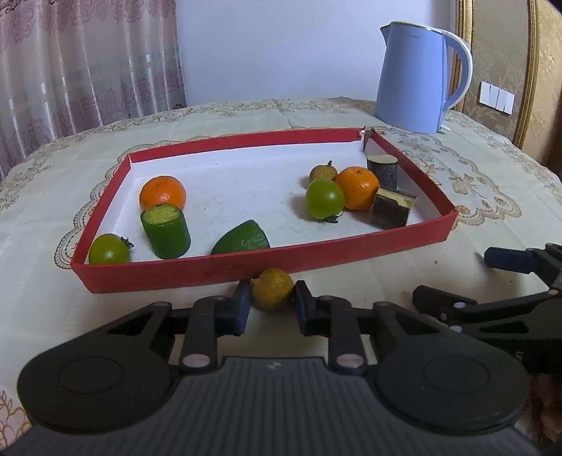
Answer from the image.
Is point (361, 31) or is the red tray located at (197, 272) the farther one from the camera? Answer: point (361, 31)
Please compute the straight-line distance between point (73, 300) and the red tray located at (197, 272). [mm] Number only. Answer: 114
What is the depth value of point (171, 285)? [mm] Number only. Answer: 166
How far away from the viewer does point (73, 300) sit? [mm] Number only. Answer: 155
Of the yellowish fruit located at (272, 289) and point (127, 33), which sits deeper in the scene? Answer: point (127, 33)
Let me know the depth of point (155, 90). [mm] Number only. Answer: 1016
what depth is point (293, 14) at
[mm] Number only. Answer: 815
